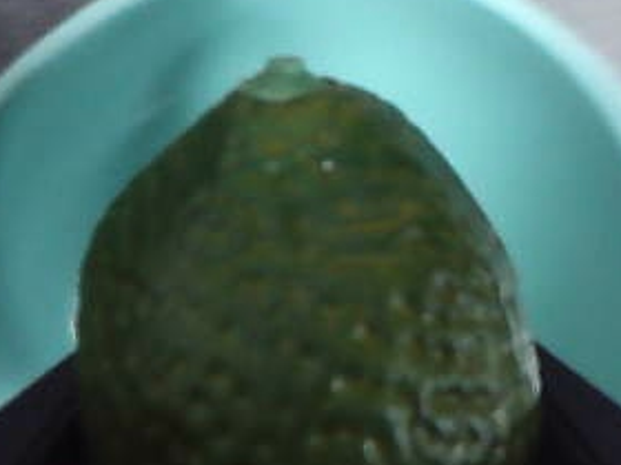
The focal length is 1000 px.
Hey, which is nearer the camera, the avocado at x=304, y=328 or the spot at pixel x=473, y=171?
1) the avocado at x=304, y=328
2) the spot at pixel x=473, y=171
1)
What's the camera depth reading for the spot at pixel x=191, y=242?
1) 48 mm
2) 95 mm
2)
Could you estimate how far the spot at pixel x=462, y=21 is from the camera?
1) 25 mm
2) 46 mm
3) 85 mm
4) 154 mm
4)
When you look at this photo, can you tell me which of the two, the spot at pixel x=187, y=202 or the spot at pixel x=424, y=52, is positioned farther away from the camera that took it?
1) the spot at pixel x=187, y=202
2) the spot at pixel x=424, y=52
2)
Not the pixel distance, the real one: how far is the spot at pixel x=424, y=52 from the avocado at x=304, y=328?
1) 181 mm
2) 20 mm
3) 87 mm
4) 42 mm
3)
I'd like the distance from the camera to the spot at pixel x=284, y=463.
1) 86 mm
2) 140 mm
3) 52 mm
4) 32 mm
1)
